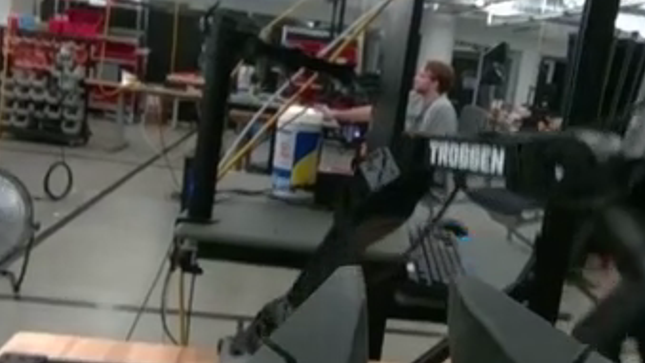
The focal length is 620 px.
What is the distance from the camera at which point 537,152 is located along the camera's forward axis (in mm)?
497

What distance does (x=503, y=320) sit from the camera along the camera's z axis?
8.3 cm

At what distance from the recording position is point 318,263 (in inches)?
29.73

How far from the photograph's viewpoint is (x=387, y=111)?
3.938 feet

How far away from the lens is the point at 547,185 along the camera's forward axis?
0.48m

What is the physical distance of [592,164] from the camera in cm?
43.3

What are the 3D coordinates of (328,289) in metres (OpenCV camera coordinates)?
(0.001, 0.016, 0.093)

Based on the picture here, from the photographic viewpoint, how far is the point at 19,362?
0.79m

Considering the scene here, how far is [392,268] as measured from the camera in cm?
104.4

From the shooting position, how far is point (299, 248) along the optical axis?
115.3cm
